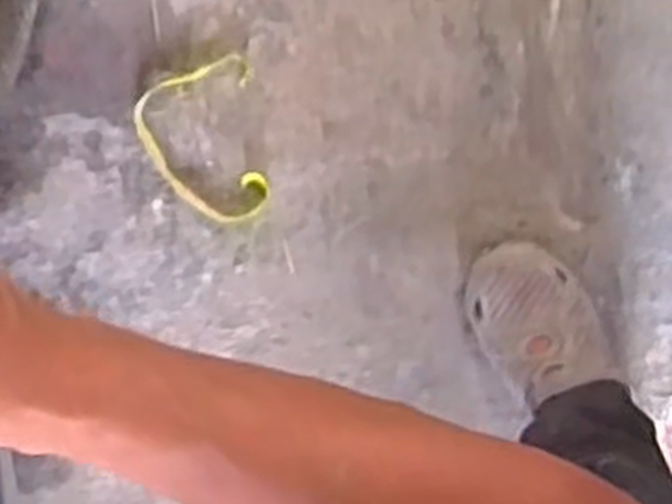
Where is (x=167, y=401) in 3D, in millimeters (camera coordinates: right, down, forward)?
(-57, 50, 401)

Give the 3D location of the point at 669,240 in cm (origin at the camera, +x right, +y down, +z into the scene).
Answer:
(33.8, -1.1, 115.8)

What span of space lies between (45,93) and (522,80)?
1.548 feet

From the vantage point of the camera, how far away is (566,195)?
1.160 metres

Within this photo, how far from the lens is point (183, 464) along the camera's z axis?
404mm

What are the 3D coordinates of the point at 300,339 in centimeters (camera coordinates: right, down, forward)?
(-3.4, 8.7, 116.9)

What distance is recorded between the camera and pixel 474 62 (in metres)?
1.158

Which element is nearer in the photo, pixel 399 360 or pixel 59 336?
pixel 59 336

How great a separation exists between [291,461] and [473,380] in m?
0.793

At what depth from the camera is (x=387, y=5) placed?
115.7cm

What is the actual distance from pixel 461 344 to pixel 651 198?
0.241 m

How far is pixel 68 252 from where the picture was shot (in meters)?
1.168

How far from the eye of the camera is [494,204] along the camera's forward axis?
3.822 feet

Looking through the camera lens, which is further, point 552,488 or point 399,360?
point 399,360

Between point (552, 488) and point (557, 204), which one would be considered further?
point (557, 204)

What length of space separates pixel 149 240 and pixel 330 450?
792 mm

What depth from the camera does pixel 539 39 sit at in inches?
45.35

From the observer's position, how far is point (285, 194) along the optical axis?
116.2 cm

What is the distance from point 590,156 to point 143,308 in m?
0.470

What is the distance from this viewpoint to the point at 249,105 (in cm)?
115.5

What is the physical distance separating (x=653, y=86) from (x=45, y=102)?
59.8cm
